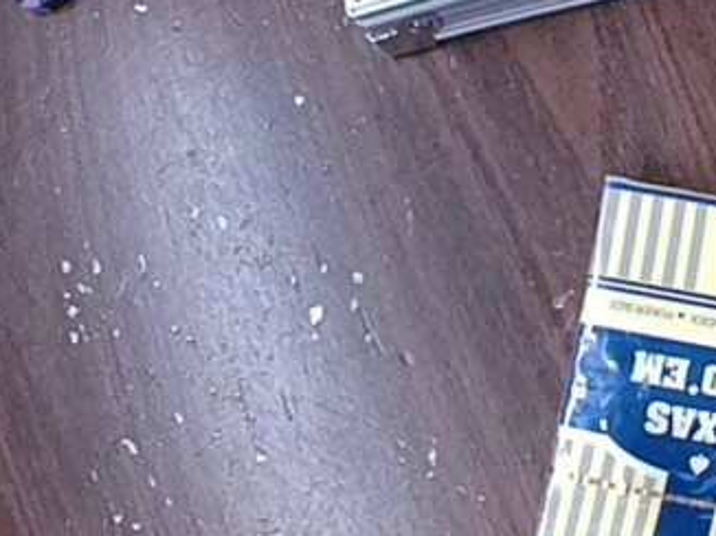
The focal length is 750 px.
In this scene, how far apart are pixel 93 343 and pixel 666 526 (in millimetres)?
176

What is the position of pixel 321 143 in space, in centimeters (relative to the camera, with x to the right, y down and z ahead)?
(-1.0, -3.5, 20.9)

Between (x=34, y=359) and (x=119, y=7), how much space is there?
0.122m

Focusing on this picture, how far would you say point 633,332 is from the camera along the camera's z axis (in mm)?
157

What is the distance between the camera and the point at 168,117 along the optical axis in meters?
0.227

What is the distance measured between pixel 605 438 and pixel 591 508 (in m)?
0.017

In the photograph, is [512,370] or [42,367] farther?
[42,367]

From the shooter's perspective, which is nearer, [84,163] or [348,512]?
[348,512]

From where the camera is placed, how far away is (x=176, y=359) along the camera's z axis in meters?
0.219

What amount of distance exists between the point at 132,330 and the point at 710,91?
7.11 inches

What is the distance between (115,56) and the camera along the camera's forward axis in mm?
237

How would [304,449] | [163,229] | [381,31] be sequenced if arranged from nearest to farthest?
[381,31]
[304,449]
[163,229]

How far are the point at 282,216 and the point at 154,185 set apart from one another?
0.046 meters

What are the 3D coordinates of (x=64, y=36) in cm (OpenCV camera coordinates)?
(-10.7, -8.2, 24.6)

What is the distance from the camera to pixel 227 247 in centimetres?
21.6

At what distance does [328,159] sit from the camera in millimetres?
208

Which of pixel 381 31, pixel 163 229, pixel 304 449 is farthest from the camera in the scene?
pixel 163 229

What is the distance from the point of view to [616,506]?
6.10 inches

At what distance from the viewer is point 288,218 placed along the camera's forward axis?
0.210 metres

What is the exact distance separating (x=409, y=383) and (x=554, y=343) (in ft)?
0.130

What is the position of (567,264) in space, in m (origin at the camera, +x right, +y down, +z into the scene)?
(0.053, -0.001, 0.184)

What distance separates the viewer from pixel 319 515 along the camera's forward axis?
0.657ft

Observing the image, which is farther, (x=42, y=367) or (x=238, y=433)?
(x=42, y=367)
